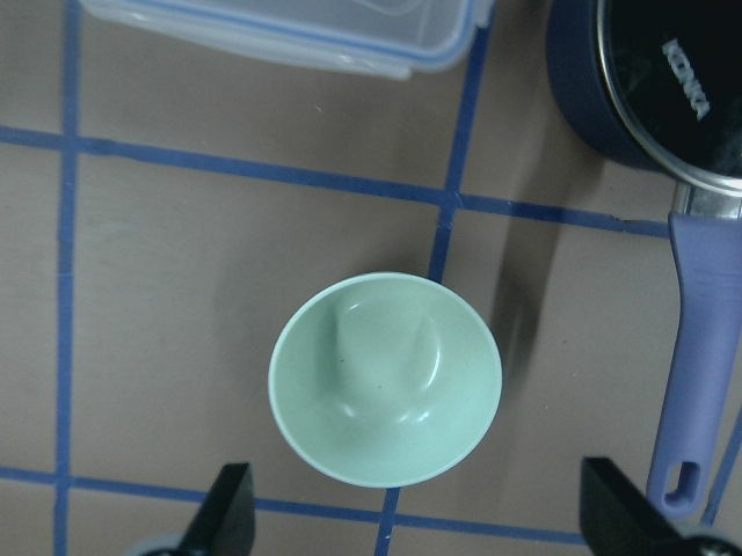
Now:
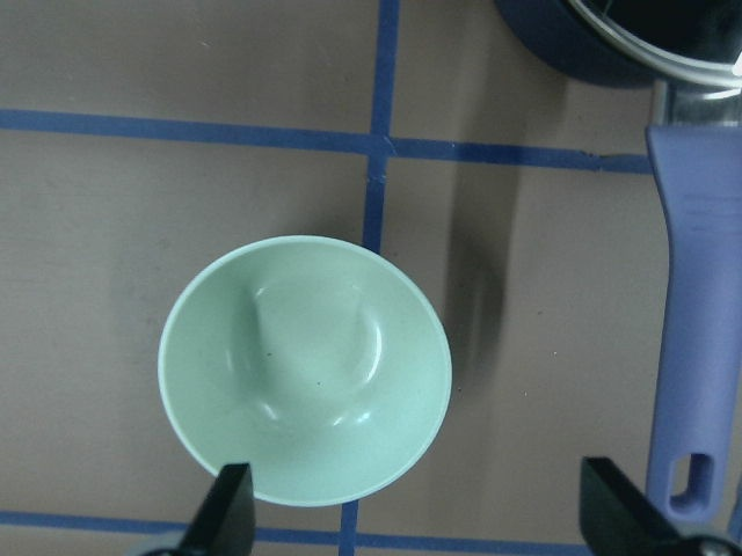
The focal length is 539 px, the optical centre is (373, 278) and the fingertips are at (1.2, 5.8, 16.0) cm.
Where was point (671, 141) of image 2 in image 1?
[688, 228]
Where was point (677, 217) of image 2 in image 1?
[689, 285]
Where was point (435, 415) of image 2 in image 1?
[482, 421]
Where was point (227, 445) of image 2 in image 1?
[309, 433]
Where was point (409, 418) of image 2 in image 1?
[459, 422]
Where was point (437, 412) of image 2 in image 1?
[484, 419]
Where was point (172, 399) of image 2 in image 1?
[276, 394]
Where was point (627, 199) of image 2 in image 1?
[643, 256]
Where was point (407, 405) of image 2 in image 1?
[457, 411]
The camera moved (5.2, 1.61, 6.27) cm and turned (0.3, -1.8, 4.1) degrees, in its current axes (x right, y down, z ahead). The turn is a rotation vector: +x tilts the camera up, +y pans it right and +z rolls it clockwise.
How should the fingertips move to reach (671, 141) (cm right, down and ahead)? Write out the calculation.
Same point in image 1: (688, 228)
Lens distortion: small
With the camera's turn undone = (688, 228) rotated by (-0.3, 1.8, -4.1) degrees = (707, 207)
Parallax in y = 207 - 141 = 66 px
Pixels from centre = 207 - 278 = -71 px
Depth = (focal length · move down - pixels from centre · move ahead) / parallax = (539 · 1.61 - (-71) · 6.27) / 66 = (867.79 - (-445.17)) / 66 = 1312.96 / 66 = 19.9 cm
Right of the camera = (x - centre x) · depth / focal length = (671 - 373) · 19.9 / 539 = 11.0 cm
Down from the camera = (y - centre y) · depth / focal length = (141 - 278) · 19.9 / 539 = -5.1 cm
Offset = (right, down, depth) - fingertips = (11.0, -5.1, 19.9) - (1.2, 5.8, 16.0) = (9.8, -10.9, 3.9) cm
Between the fingers? no
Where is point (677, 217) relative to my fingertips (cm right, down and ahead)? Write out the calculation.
Same point in image 1: (689, 285)
Lens distortion: small
With the camera's turn undone = (689, 285) rotated by (-0.3, 1.8, -4.1) degrees = (712, 264)
Parallax in y = 264 - 217 = 47 px
Pixels from centre = 264 - 278 = -14 px
Depth = (focal length · move down - pixels from centre · move ahead) / parallax = (539 · 1.61 - (-14) · 6.27) / 47 = (867.79 - (-87.78)) / 47 = 955.57 / 47 = 20.3 cm
Right of the camera = (x - centre x) · depth / focal length = (677 - 373) · 20.3 / 539 = 11.4 cm
Down from the camera = (y - centre y) · depth / focal length = (217 - 278) · 20.3 / 539 = -2.3 cm
Offset = (right, down, depth) - fingertips = (11.4, -2.3, 20.3) - (1.2, 5.8, 16.0) = (10.2, -8.1, 4.3) cm
Between the fingers? no
